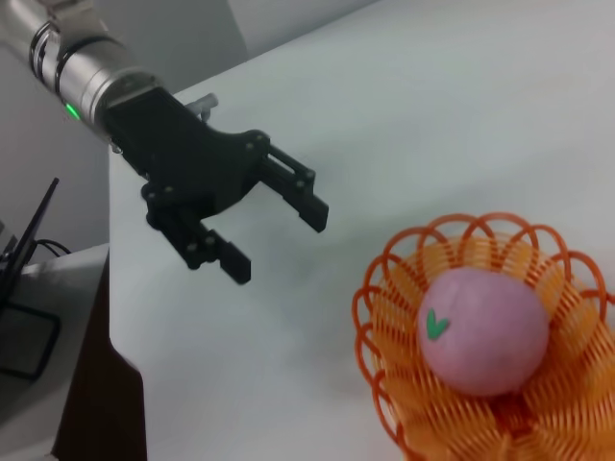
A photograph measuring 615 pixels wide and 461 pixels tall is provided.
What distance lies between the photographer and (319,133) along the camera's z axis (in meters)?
0.549

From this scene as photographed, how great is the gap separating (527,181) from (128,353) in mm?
305

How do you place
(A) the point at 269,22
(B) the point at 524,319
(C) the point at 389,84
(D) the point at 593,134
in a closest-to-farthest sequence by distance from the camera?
(B) the point at 524,319
(D) the point at 593,134
(C) the point at 389,84
(A) the point at 269,22

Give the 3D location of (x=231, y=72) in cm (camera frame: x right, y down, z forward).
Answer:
(-10.3, -19.9, 72.7)

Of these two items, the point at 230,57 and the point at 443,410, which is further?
the point at 230,57

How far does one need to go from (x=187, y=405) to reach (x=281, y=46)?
0.506 meters

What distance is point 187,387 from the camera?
0.372 metres

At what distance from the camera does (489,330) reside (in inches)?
10.50

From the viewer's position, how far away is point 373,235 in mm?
421

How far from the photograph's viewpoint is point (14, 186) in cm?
89.0

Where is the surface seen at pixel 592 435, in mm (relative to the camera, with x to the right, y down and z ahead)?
(120, 88, 254)

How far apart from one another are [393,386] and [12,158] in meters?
0.768

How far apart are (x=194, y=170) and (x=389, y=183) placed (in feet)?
0.571

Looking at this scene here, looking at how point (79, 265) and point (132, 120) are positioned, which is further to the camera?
point (79, 265)

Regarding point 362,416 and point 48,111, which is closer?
point 362,416

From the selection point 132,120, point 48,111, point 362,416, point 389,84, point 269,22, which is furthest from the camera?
point 48,111

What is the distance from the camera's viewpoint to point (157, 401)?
0.372 meters

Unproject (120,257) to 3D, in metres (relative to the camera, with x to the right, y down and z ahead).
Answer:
(-0.167, 0.022, 0.505)

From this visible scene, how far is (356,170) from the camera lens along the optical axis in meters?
0.486

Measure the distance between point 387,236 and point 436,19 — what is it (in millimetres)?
339

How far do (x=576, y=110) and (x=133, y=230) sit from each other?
0.385 meters

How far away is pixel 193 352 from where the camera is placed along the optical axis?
1.290 feet

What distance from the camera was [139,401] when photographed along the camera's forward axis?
1.287ft
